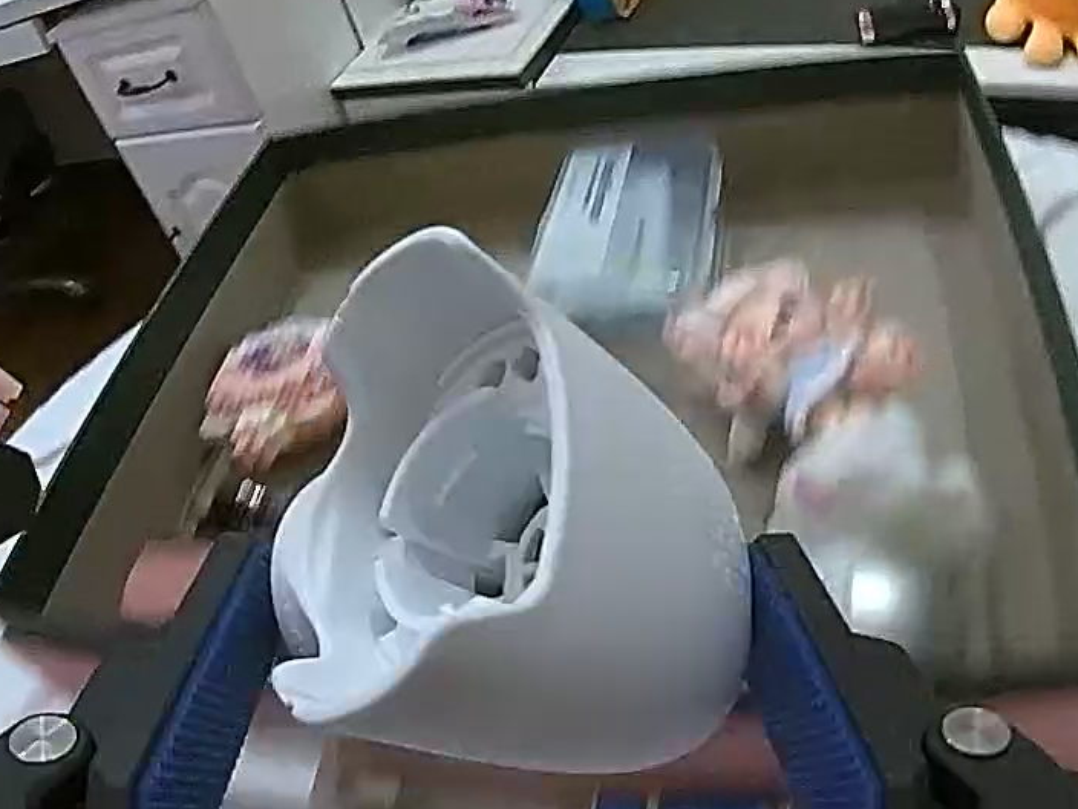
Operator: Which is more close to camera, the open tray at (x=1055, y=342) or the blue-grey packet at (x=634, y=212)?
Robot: For the open tray at (x=1055, y=342) versus the blue-grey packet at (x=634, y=212), closer to the camera is the open tray.
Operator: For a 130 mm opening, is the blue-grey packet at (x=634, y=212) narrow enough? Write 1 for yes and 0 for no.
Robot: 1
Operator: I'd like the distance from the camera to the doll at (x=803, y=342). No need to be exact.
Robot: Looking through the camera, the doll at (x=803, y=342) is about 239 mm away.
